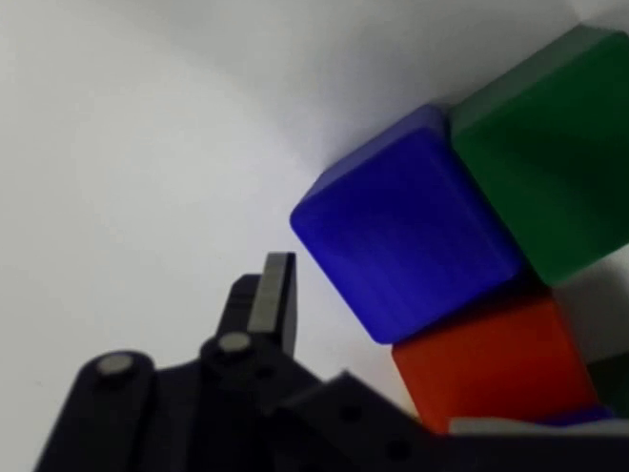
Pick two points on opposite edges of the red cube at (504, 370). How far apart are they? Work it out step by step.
Actual size: about 4.9 cm
Opposite edges: (415, 404), (574, 344)
Apparent size = sqrt((574 - 415)^2 + (404 - 344)^2) = 170 px
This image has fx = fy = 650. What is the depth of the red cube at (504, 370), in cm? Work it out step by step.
Distance from the camera = focal length * actual size / apparent size = 650 * 4.9 / 170 = 18.7 cm
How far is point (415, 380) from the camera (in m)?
0.191
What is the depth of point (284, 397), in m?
0.101
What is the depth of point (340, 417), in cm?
9.1
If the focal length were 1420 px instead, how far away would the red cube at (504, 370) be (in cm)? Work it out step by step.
Distance from the camera = focal length * actual size / apparent size = 1420 * 4.9 / 170 = 40.9 cm
